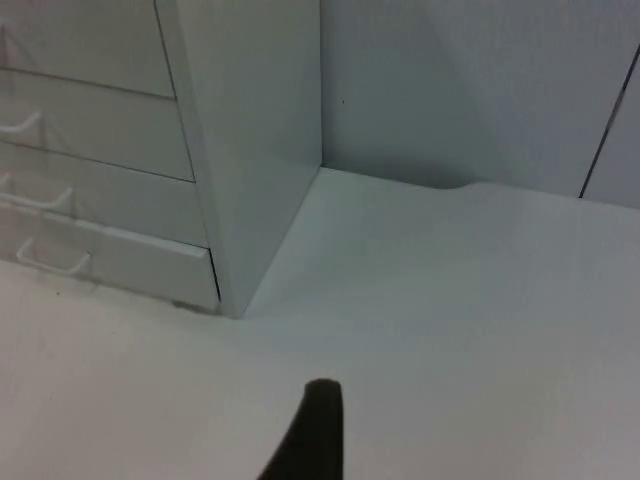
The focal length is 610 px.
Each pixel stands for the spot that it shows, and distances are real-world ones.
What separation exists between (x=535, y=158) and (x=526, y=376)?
270 mm

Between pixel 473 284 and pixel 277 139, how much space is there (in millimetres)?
251

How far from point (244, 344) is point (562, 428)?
292mm

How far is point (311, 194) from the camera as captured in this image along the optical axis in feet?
2.413

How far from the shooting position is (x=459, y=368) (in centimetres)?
56.5

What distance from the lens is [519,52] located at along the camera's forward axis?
616mm

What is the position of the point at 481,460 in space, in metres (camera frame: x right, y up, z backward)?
(0.133, -0.167, -0.504)

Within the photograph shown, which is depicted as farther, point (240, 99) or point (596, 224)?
point (596, 224)

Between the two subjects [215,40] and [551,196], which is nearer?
[215,40]

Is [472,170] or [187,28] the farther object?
[472,170]

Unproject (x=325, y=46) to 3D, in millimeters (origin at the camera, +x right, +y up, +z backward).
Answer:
(7, 231, -671)

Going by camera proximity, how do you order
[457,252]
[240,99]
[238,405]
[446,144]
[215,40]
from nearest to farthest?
[215,40]
[240,99]
[238,405]
[457,252]
[446,144]

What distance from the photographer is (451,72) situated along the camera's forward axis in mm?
652

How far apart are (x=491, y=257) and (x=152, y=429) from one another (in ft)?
1.266

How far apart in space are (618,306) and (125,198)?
1.586 feet

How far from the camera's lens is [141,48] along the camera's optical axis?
393 millimetres

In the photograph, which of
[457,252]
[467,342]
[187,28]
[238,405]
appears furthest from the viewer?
[457,252]

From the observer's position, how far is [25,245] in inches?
23.91

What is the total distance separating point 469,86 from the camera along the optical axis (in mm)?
658

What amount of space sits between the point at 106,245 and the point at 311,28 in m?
0.294

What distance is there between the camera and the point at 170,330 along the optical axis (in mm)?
594

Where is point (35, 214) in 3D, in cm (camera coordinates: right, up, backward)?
(-26.1, 4.0, -56.7)

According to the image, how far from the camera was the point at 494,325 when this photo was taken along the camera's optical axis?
600 mm
